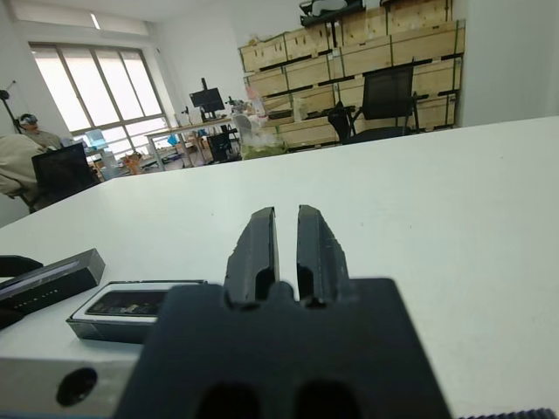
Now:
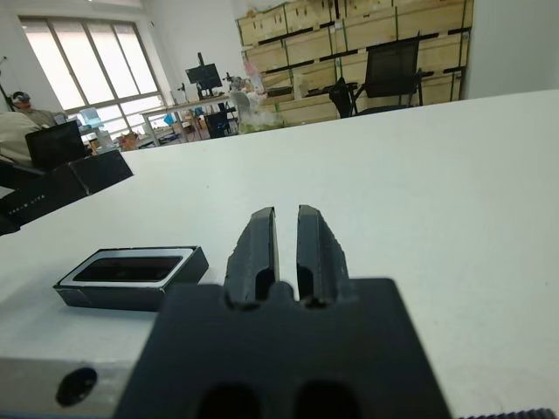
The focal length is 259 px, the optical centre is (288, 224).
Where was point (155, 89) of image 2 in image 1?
[159, 112]
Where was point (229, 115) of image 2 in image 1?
[231, 136]
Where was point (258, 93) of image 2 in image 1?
[259, 116]
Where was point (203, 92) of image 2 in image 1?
[207, 114]
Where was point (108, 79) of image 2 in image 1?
[114, 102]
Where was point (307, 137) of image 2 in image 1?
[308, 164]
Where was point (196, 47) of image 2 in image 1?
[200, 73]
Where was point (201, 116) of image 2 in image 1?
[204, 137]
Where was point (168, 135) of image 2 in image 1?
[171, 155]
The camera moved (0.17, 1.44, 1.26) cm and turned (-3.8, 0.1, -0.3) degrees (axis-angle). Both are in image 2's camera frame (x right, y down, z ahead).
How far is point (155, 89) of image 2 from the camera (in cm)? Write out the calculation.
Match in image 1: (159, 112)
Lens distortion: small
Corrected for the turn = (159, 112) rotated by (3.8, -0.1, 0.3) degrees = (155, 90)
Disparity in y = 90 - 89 = 1 px, too small to triangulate
Estimated depth ≈ 455.7 cm
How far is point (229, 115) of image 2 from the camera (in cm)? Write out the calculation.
Match in image 1: (231, 136)
Lens distortion: small
Corrected for the turn = (231, 136) rotated by (3.8, -0.1, 0.3) degrees = (230, 116)
Disparity in x = 230 - 229 = 1 px, too small to triangulate
Estimated depth ≈ 342.6 cm
